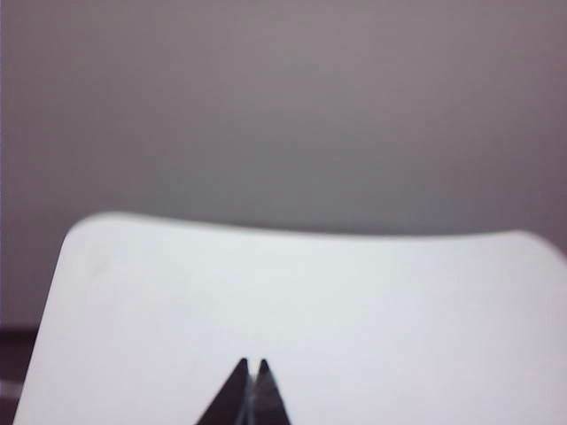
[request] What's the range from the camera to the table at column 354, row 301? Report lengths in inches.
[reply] Approx. 18.0 in.
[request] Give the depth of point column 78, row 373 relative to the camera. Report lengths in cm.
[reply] Approx. 31.9 cm.
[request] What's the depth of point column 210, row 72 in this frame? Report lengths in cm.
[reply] Approx. 70.6 cm.
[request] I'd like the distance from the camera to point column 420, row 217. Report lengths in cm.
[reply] Approx. 101.1 cm.
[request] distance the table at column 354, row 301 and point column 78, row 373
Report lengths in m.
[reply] Approx. 0.279 m.
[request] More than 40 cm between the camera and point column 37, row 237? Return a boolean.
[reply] True
